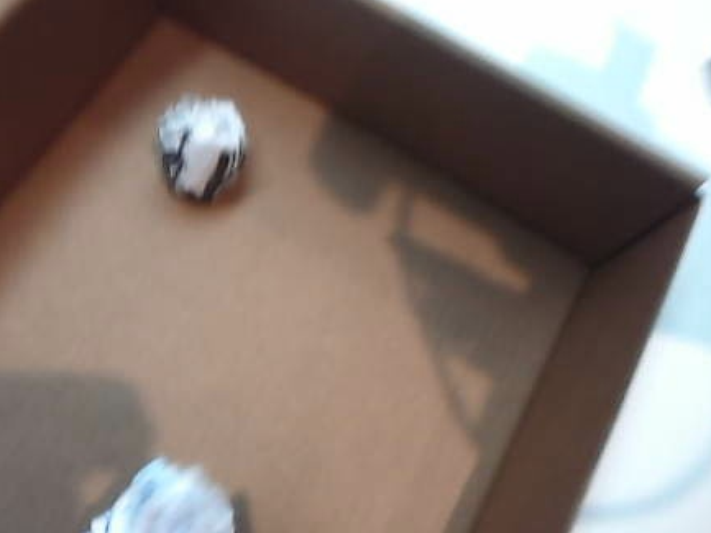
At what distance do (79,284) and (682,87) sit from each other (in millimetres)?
251

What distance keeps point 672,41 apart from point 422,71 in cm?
14.9

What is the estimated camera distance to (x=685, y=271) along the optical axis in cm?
28.8

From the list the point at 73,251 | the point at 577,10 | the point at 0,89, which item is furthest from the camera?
the point at 577,10

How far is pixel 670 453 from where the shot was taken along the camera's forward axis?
0.260 m

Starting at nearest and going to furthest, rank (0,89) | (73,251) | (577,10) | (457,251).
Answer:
1. (0,89)
2. (73,251)
3. (457,251)
4. (577,10)

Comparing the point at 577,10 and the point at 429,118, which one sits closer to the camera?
the point at 429,118

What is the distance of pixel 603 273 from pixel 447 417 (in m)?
0.072

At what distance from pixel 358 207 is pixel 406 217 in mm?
18

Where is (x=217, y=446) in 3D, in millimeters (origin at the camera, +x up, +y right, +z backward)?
(-56, -43, -226)

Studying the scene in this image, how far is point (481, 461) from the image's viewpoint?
0.792 feet

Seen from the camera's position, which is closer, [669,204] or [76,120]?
[669,204]

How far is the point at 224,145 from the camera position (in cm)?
23.7

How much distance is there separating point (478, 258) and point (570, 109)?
65mm

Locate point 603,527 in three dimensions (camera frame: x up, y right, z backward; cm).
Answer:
(-8.6, 8.1, -24.6)

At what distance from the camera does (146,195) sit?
25.1cm

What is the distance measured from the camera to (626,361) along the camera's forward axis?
7.88 inches

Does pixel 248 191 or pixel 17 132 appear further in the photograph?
pixel 248 191

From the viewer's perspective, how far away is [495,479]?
0.234 meters

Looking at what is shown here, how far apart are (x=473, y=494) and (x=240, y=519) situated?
7.4 cm

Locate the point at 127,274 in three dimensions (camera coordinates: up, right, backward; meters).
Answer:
(-0.003, -0.074, -0.240)

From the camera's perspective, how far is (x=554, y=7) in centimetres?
32.0

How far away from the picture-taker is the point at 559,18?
31.8cm
